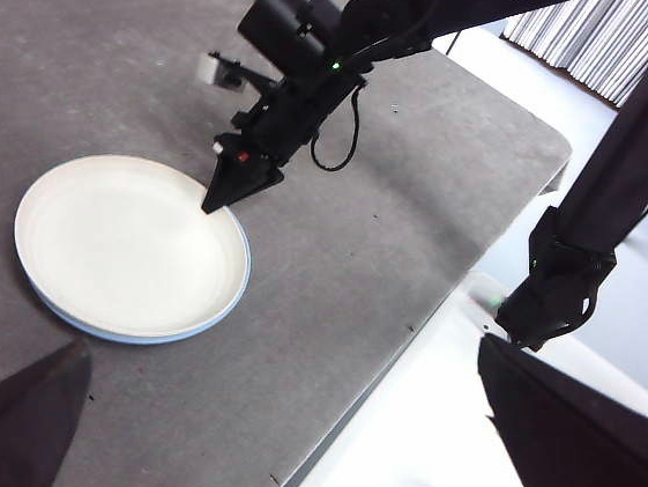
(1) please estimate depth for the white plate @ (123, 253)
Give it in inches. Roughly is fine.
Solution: 20in.
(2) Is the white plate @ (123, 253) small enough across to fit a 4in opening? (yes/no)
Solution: No.
